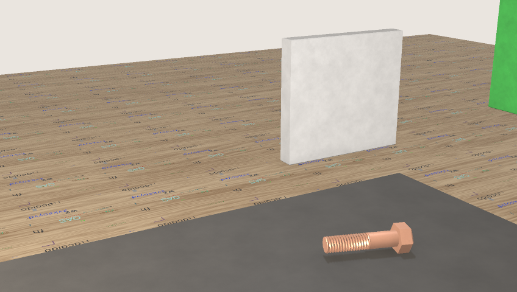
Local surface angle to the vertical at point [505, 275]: 90°
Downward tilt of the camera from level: 18°
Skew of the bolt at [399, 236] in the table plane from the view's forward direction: 78°
